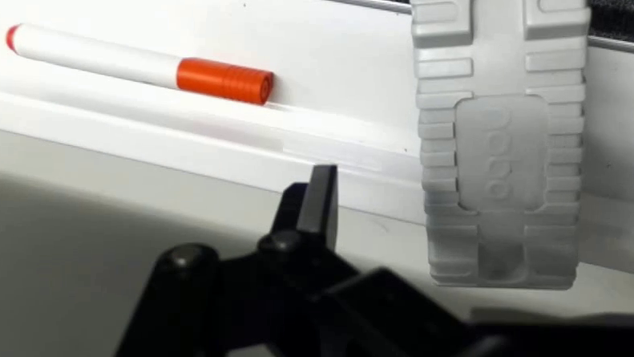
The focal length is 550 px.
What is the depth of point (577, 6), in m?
0.161
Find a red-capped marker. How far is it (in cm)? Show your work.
Position in the image: (139, 63)
Edges: (6, 38), (272, 90)
Span in pixels = √((272 - 6)² + (90 - 38)²) = 271 px
True span ≈ 13.8 cm
Distance from the camera = focal length · true span / span in pixels = 550 · 13.8 / 271 = 28.0 cm
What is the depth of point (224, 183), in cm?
69.3
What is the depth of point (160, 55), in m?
0.267
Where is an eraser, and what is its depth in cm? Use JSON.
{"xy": [499, 118], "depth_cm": 17.7}
